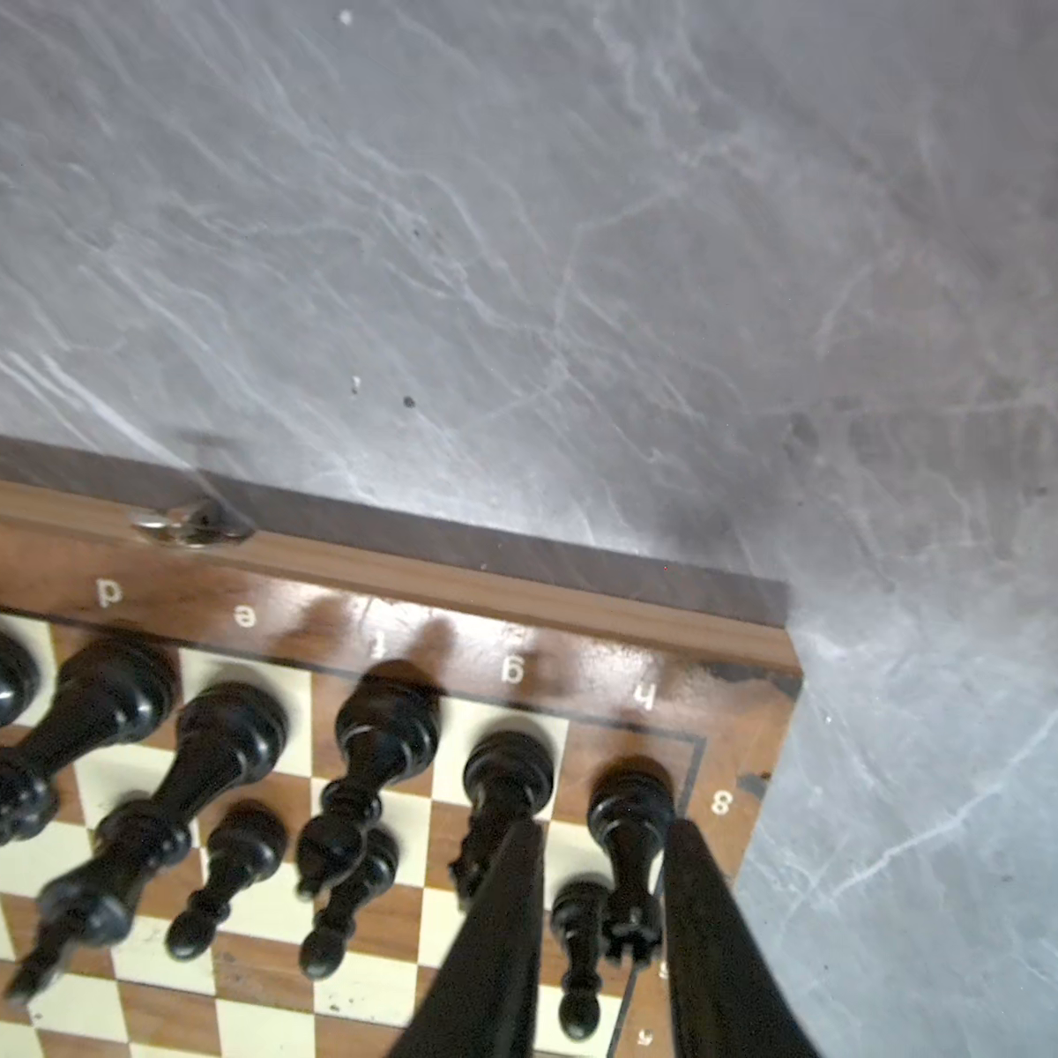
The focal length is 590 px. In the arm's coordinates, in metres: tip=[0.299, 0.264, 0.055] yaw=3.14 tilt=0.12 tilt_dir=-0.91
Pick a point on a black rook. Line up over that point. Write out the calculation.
Black rook: pixel (631, 805)
Spot straight below the gripper: (605, 736)
Gap right in the image ≈ 0.005 m
Gap up in the image ≈ -0.009 m
Image right, in the arm's axes = (cos(yaw), sin(yaw)) = (cos(3.14), sin(3.14)) = (-1.000, 0.002)
Image up, in the arm's axes = (-sin(yaw), cos(yaw)) = (-0.002, -1.000)
Move = gap right × image right + gap up × image up = 0.005 × (-1.000, 0.002) + (-0.009) × (-0.002, -1.000) = (-0.005, 0.009) m
Goal = tip + move = (0.299, 0.264) + (-0.005, 0.009) = (0.294, 0.273) m
Distance to move = √((-0.005)² + 0.009²) = 0.010 m
Lined up already (within 0.02 m)? 0.010 < 0.02, so yes
